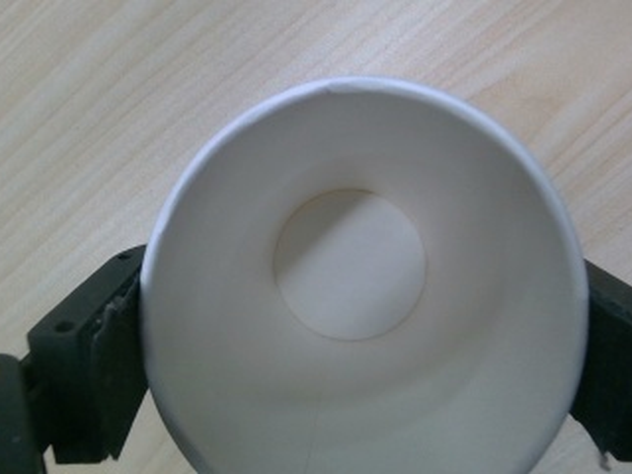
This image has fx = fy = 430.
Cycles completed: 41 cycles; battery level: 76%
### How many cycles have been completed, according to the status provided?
According to the status, 41 cycles have been completed.

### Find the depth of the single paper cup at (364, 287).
approx. 6.2 inches

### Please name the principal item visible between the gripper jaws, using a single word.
Cup

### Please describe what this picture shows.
The picture shows a view from above into an empty white paper cup, held between black gripper jaws over a light wood-grain surface.

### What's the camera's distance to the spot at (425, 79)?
approx. 6.4 inches

